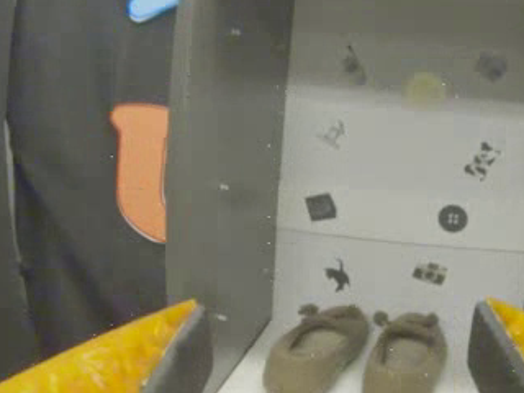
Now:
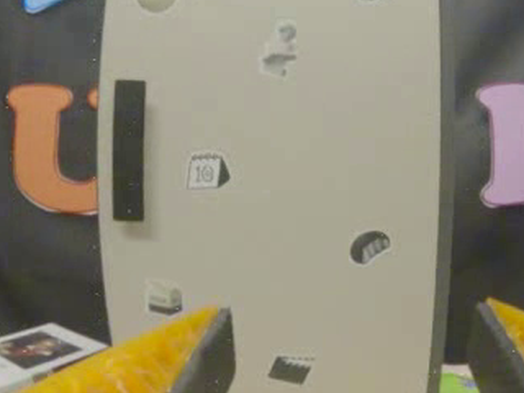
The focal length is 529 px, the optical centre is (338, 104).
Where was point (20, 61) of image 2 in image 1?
[124, 74]
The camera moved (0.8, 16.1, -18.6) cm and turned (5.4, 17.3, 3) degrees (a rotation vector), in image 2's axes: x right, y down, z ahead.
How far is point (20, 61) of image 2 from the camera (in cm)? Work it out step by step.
In image 1: (124, 74)
Lens distortion: too large to triangulate
Estimated depth ≈ 98.3 cm
